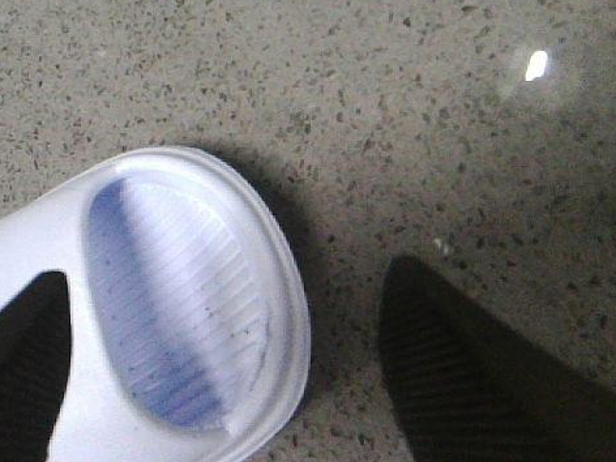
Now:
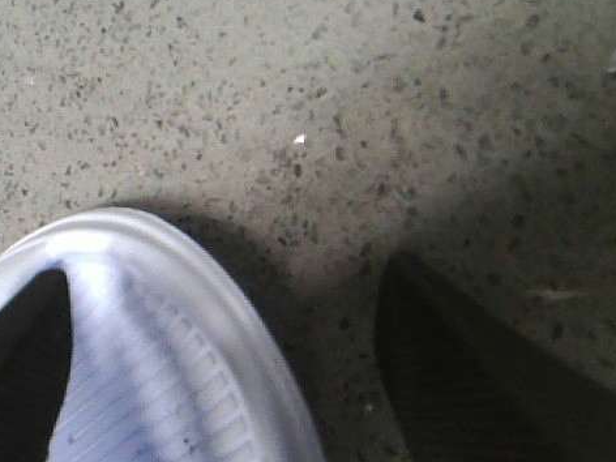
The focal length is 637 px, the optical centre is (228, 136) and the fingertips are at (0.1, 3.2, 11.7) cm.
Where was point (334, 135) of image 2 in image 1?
[337, 103]
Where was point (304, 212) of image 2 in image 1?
[309, 158]
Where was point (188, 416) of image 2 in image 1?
[211, 292]
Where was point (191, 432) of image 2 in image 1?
[211, 303]
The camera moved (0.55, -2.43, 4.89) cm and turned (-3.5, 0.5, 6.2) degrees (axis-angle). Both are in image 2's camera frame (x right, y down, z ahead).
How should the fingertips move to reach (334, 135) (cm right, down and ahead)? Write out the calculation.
In image 1: (337, 103)
Lens distortion: small
Corrected for the turn = (337, 103) rotated by (3.5, -0.5, -6.2) degrees = (326, 53)
Shift in y = 53 − 135 = -82 px
Pixels from centre = 53 − 136 = -83 px
Depth = (focal length × move down − pixels from centre × move ahead) / shift = (637 × (-2.43) − (-83) × 4.89) / (-82) = (-1547.91 − (-405.87)) / (-82) = -1142.04 / (-82) = 13.9 cm
Right of the camera = (x − centre x) × depth / focal length = (334 − 228) × 13.9 / 637 = 2.3 cm
Down from the camera = (y − centre y) × depth / focal length = (135 − 136) × 13.9 / 637 = 0.0 cm
Offset = (right, down, depth) − fingertips = (2.3, 0.0, 13.9) − (0.1, 3.2, 11.7) = (2.2, -3.2, 2.2) cm
If I closed now, would that point be between the fingertips? no
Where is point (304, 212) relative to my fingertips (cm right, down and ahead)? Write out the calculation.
In image 1: (309, 158)
Lens distortion: small
Corrected for the turn = (309, 158) rotated by (3.5, -0.5, -6.2) degrees = (303, 111)
Shift in y = 111 − 212 = -101 px
Pixels from centre = 111 − 136 = -25 px
Depth = (focal length × move down − pixels from centre × move ahead) / shift = (637 × (-2.43) − (-25) × 4.89) / (-101) = (-1547.91 − (-122.25)) / (-101) = -1425.66 / (-101) = 14.1 cm
Right of the camera = (x − centre x) × depth / focal length = (304 − 228) × 14.1 / 637 = 1.7 cm
Down from the camera = (y − centre y) × depth / focal length = (212 − 136) × 14.1 / 637 = 1.7 cm
Offset = (right, down, depth) − fingertips = (1.7, 1.7, 14.1) − (0.1, 3.2, 11.7) = (1.6, -1.5, 2.4) cm
If I closed now, would that point be between the fingertips? no
